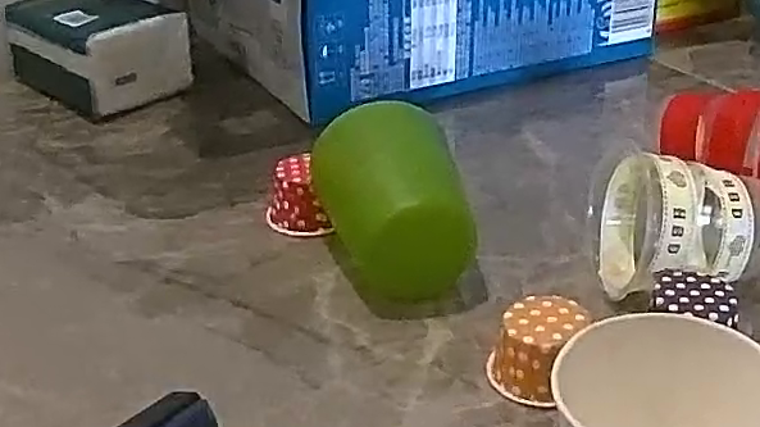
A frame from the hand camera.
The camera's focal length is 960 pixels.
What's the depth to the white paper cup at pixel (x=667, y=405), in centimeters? 30.0
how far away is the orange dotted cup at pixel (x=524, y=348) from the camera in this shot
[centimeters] 37.7
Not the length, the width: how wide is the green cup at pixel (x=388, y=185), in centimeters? 6.3
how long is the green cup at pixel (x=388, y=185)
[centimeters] 10.1
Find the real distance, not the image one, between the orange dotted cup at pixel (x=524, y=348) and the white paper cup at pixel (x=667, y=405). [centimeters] 8.9
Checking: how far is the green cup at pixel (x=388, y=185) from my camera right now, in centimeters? 43.1
